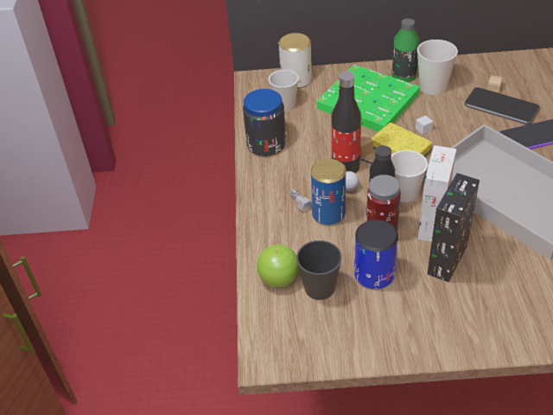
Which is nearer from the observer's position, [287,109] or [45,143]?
[287,109]

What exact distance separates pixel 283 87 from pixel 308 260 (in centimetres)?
48.8

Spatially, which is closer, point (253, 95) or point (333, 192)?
point (333, 192)

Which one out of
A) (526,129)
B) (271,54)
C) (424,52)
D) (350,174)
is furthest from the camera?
(271,54)

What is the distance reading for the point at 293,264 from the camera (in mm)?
1308

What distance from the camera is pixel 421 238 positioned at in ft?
4.605

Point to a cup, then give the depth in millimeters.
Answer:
(319,263), 1335 millimeters

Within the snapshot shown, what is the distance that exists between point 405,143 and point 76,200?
139.7 centimetres

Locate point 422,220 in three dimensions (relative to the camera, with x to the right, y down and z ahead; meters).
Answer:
(0.270, 0.025, 1.371)

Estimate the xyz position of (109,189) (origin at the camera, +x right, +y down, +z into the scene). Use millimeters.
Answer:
(-636, -67, 2817)

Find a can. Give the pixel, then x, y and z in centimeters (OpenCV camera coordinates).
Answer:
[375,254], at (16.8, 8.0, 125.9)

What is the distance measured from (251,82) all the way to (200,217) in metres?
0.977

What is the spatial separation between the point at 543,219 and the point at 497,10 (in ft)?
2.452

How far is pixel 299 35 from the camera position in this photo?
68.06 inches

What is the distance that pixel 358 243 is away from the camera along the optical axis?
1.270 metres

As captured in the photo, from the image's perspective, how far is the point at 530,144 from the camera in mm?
1568

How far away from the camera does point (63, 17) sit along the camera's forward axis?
2.409 meters

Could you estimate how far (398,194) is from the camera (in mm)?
1344

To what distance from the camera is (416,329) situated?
126.4 cm
